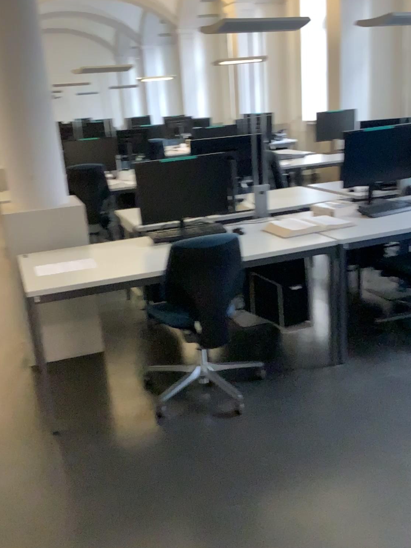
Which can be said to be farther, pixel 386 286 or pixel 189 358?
pixel 386 286

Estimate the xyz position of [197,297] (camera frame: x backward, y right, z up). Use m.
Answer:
(-2.85, -0.04, -0.11)

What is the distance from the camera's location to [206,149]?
4115 millimetres

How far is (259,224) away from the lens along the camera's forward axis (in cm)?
358

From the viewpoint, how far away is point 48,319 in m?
3.71

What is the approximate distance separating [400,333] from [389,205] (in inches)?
32.0

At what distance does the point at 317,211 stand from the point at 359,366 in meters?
1.06

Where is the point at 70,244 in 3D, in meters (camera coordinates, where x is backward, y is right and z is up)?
(-3.54, -0.81, 0.18)

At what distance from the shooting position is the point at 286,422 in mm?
2813

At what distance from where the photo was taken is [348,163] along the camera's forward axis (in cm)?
392

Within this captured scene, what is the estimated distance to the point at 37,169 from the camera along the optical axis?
3507 mm

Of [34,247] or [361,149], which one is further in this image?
[361,149]

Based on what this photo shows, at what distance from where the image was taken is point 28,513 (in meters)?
2.29

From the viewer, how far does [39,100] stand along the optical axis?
3455 mm

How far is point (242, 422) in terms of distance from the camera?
9.33 ft

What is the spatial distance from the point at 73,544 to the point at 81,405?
1.06 m

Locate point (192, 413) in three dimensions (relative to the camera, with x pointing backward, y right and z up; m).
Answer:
(-2.94, -0.06, -0.69)

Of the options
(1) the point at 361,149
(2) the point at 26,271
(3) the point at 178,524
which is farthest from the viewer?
(1) the point at 361,149

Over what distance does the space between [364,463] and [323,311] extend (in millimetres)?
1082

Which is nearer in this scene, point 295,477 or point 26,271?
point 295,477

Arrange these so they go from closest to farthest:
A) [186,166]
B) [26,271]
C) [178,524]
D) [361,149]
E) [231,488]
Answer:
[178,524] → [231,488] → [26,271] → [186,166] → [361,149]

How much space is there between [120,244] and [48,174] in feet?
2.21

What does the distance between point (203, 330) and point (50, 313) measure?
4.01 ft
